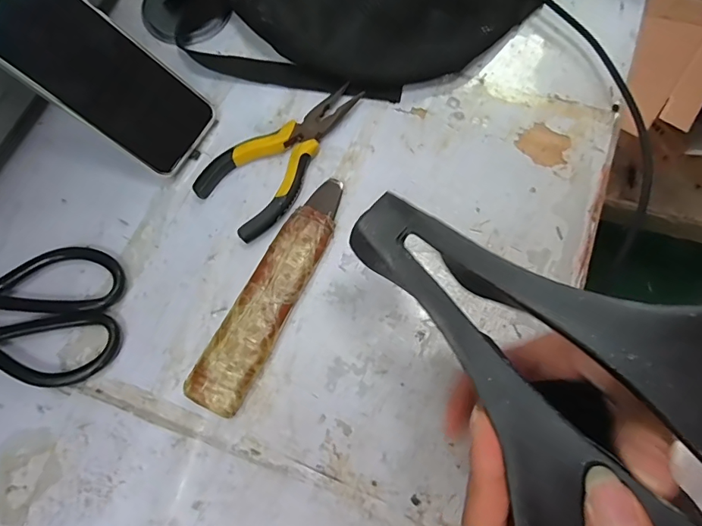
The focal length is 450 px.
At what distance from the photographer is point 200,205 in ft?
1.190

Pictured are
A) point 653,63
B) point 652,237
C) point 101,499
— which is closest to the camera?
point 101,499

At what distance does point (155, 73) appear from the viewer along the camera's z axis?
0.355 metres

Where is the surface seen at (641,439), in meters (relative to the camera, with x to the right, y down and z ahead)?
(0.127, 0.077, 0.195)

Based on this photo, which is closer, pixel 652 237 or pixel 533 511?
pixel 533 511

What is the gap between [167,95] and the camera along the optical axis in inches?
14.18

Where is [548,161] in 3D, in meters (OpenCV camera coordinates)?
(0.165, -0.085, 0.375)

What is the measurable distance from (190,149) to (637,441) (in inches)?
14.09

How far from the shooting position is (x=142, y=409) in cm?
31.6

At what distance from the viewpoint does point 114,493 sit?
30.1cm

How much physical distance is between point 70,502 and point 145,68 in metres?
0.318

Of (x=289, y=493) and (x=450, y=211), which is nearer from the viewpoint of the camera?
(x=289, y=493)

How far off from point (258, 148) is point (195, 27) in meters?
0.154

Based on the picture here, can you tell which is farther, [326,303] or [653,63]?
[653,63]

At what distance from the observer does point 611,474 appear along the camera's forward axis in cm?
18.6

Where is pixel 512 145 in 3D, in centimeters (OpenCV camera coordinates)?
(13.7, -10.0, 37.9)

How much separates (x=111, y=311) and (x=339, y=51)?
11.07 inches

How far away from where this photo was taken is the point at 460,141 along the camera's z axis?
1.247 feet

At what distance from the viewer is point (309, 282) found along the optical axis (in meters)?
0.344

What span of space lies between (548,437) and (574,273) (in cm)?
18.6

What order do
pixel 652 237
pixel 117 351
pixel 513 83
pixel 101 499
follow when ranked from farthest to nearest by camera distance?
pixel 652 237
pixel 513 83
pixel 117 351
pixel 101 499

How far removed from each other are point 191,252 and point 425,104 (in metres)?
0.232

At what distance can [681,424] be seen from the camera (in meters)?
0.189
